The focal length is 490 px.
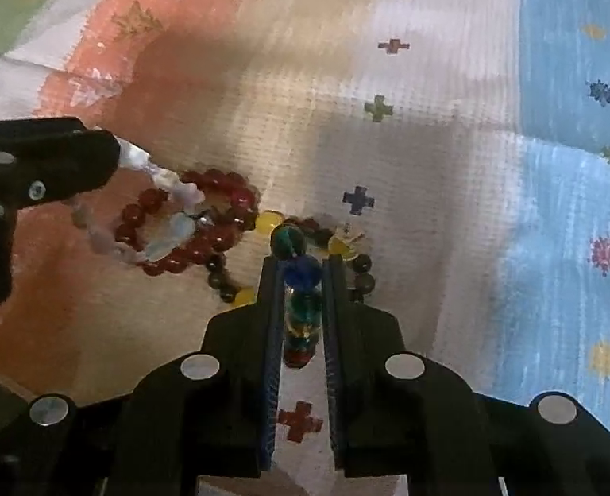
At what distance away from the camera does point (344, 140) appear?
0.267 m

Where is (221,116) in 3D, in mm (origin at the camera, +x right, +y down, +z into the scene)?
(-51, -78, 284)

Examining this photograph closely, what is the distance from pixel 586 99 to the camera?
26.2 centimetres

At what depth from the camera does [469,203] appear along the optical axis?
0.243 m

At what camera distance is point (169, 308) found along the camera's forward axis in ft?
0.793

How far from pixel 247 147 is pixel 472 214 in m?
0.131

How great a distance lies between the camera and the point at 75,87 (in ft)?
0.991

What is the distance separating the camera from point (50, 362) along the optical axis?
23.1 cm

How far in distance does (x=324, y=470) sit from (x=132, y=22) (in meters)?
0.324

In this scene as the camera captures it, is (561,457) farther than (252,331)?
No

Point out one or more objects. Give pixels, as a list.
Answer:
- multicolour bead bracelet (299,297)

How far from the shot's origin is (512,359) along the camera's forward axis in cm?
21.2

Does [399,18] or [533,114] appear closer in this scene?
[533,114]

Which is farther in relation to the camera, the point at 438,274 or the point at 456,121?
the point at 456,121

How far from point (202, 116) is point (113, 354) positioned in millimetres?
150

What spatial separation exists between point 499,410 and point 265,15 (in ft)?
1.015

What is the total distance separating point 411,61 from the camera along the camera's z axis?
0.282 m

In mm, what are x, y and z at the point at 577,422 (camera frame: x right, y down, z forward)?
(44, 31, 68)
